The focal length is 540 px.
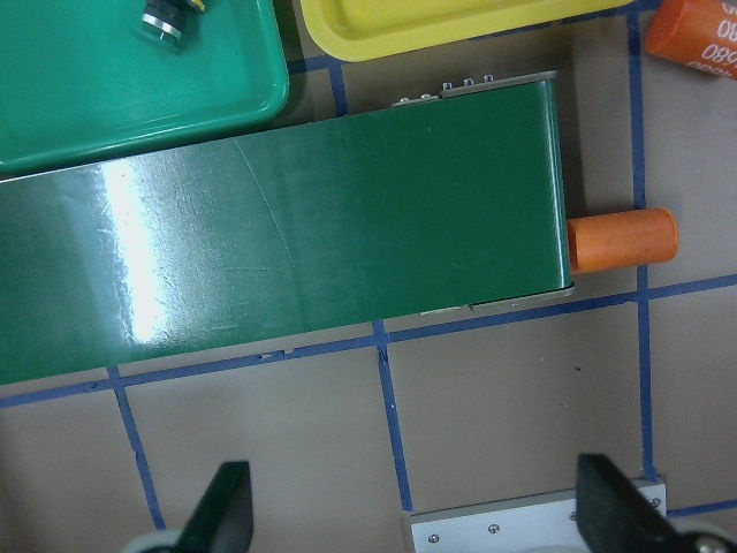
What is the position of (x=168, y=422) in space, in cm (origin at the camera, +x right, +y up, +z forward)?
(-18.9, -13.6, 50.0)

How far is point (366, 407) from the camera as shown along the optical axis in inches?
19.70

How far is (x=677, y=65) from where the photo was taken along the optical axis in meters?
0.428

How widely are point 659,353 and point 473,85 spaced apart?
1.017 ft

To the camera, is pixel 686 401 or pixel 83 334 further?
pixel 686 401

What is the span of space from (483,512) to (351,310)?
0.900 ft

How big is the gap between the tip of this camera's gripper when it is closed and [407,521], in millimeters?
421

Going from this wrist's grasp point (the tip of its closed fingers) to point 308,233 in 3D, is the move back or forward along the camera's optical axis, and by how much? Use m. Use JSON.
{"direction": "forward", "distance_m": 0.225}

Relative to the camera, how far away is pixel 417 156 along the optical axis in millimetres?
372

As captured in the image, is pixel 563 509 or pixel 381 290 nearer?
pixel 381 290

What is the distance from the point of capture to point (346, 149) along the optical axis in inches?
14.57

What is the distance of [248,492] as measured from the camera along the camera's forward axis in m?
0.143

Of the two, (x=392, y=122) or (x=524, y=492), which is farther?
(x=524, y=492)

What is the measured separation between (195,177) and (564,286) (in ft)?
0.917

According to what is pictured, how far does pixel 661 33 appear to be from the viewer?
0.398m

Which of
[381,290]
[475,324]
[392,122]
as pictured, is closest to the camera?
[392,122]

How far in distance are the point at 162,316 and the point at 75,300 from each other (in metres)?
0.065

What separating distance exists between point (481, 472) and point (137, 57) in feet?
1.563

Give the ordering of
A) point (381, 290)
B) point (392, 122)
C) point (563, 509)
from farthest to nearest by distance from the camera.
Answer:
1. point (563, 509)
2. point (381, 290)
3. point (392, 122)

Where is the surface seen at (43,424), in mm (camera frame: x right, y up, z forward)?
(-306, -138, 499)

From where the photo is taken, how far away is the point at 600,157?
44.6 cm

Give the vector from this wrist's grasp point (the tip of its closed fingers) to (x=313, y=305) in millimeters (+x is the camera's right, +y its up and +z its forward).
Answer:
(-54, 36, 238)

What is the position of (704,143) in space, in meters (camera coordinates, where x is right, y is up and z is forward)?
(0.278, 0.111, 0.445)

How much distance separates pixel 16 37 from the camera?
410 mm

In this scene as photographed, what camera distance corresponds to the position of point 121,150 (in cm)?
41.3

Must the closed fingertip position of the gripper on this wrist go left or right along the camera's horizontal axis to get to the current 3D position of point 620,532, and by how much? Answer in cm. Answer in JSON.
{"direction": "right", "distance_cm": 4.4}

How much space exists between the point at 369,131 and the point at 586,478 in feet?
0.920
